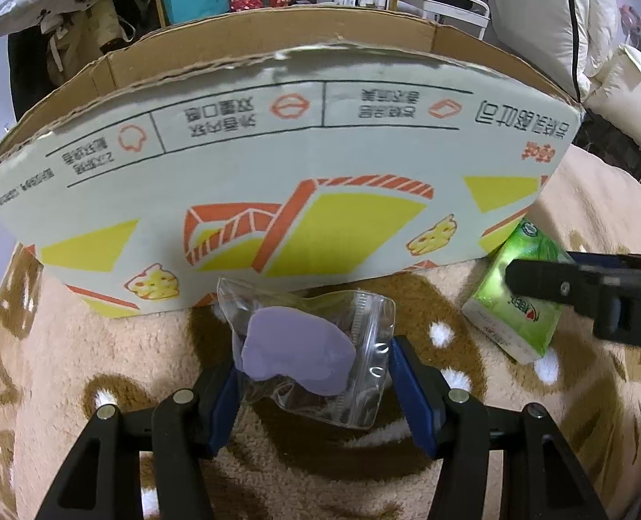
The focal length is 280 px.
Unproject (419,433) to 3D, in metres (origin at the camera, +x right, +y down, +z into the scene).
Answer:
(0.030, 0.051, 0.068)

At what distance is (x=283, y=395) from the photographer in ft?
0.301

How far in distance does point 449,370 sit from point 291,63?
0.461 feet

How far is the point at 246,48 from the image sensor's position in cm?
14.2

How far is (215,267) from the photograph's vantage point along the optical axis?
0.342 ft

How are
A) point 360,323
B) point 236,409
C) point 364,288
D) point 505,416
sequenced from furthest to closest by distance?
1. point 364,288
2. point 360,323
3. point 236,409
4. point 505,416

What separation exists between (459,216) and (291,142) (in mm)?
77

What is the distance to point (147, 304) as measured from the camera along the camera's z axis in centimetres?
11.7

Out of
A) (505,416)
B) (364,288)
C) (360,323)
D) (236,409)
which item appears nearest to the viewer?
(505,416)

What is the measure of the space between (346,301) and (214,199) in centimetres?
6.6

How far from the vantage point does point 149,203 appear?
7.0cm

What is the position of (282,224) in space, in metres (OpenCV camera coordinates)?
(-0.012, -0.012, 0.092)

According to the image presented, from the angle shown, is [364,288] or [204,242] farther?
[364,288]

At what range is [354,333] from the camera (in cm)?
10.6

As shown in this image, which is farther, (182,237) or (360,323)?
(360,323)

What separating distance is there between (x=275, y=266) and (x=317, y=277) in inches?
0.91

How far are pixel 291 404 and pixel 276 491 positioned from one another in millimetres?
52

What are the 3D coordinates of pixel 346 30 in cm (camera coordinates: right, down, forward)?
(1.8, -15.6, 14.3)

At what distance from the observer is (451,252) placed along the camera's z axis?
0.431 feet

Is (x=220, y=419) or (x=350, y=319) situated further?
(x=350, y=319)

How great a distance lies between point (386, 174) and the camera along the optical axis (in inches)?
3.17

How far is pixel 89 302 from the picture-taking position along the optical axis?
0.343ft

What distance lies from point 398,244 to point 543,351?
0.314ft
